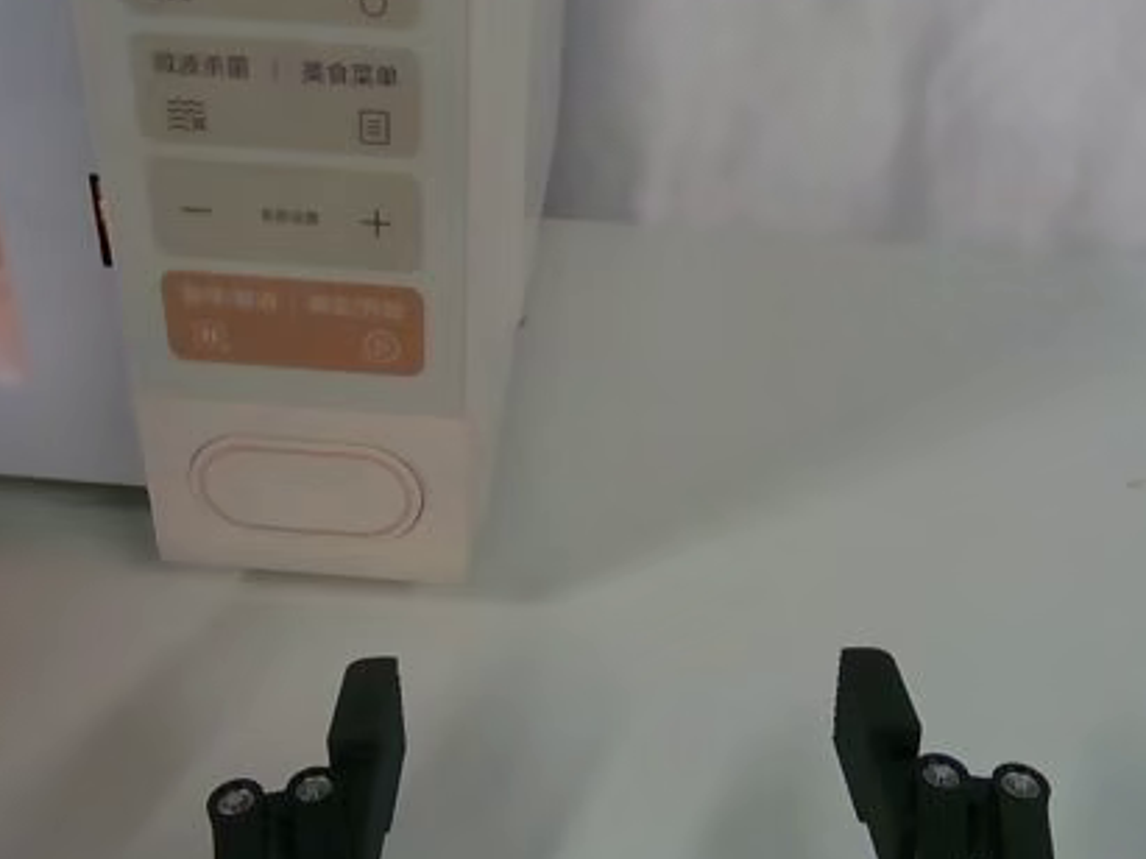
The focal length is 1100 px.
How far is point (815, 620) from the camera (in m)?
0.297
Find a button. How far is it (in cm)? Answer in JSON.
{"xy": [313, 489], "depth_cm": 26.5}
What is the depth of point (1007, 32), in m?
0.542
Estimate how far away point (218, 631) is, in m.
0.278
